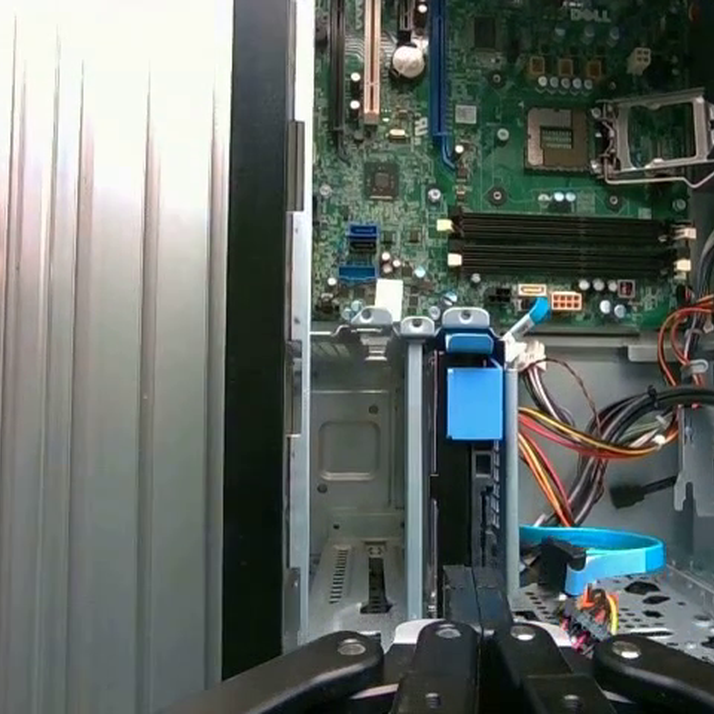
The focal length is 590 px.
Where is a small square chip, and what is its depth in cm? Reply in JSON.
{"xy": [380, 174], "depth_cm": 35.7}
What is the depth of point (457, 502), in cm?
21.6
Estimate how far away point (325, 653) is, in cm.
10.2
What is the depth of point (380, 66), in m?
0.358
